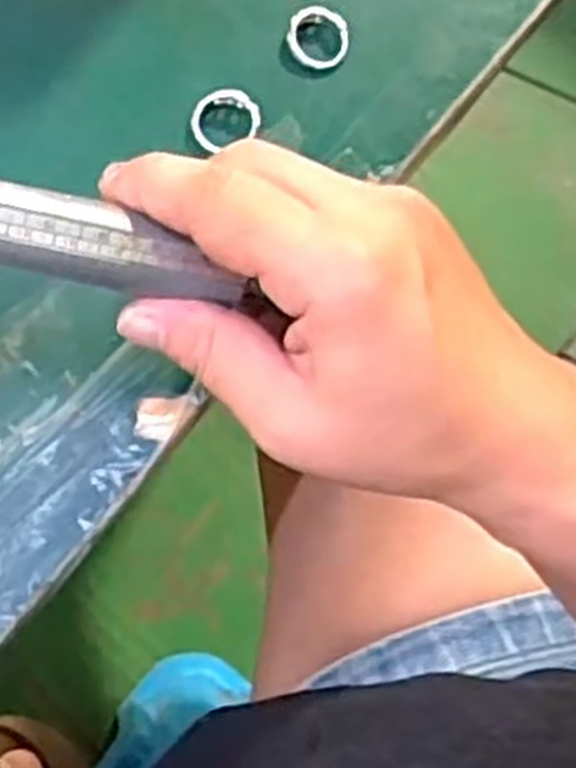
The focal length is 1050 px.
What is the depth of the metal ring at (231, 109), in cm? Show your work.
Endpoints: (189, 132), (258, 104)
Actual span ≈ 2.5 cm
Span in pixels = √((258 − 189)² + (132 − 104)²) = 74 px
Depth = focal length × actual span ÷ span in pixels = 1050 × 2.5 ÷ 74 = 35.5 cm
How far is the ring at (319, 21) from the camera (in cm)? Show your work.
Endpoints: (317, 5), (317, 73)
Actual span ≈ 2.3 cm
Span in pixels = 73 − 5 = 68 px
Depth = focal length × actual span ÷ span in pixels = 1050 × 2.3 ÷ 68 = 35.5 cm
